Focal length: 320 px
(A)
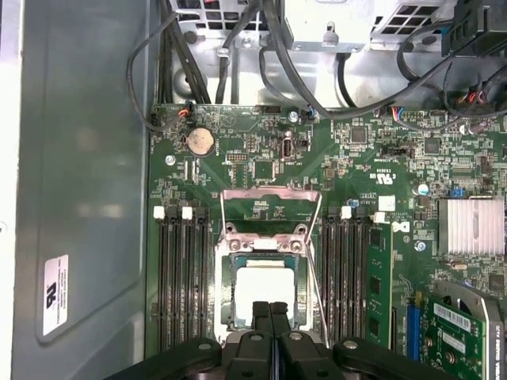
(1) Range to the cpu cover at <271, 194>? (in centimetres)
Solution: 24 cm
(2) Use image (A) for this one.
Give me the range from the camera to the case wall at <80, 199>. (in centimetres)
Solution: 15 cm
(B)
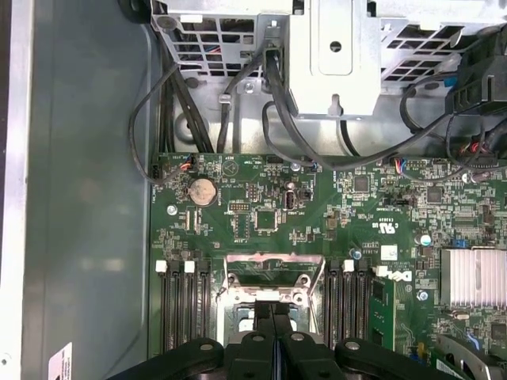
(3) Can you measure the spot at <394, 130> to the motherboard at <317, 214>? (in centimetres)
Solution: 10 cm
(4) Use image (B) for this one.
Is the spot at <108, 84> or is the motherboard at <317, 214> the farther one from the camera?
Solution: the motherboard at <317, 214>
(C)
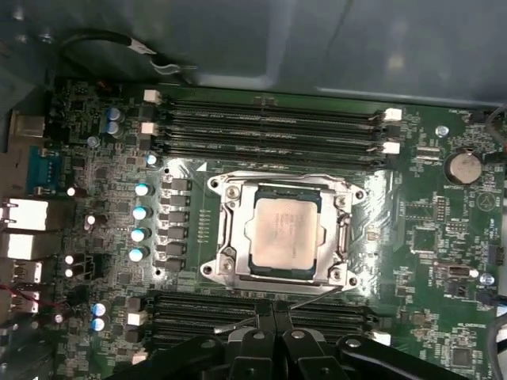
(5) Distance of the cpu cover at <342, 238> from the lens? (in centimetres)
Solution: 20 cm
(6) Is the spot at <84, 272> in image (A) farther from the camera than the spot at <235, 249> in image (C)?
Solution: nope
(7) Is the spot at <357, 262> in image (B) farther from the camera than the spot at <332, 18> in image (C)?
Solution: yep
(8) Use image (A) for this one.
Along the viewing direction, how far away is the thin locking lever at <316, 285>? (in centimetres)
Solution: 24 cm
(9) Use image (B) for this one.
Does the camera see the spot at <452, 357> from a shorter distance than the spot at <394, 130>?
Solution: yep
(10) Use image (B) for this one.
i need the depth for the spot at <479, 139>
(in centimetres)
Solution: 23 cm
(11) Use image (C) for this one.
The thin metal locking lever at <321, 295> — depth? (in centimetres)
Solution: 20 cm
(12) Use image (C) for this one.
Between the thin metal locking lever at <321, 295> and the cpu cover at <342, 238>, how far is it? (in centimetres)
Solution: 4 cm
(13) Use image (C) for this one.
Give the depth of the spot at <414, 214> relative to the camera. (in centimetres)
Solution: 20 cm
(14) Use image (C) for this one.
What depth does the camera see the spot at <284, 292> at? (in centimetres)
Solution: 20 cm
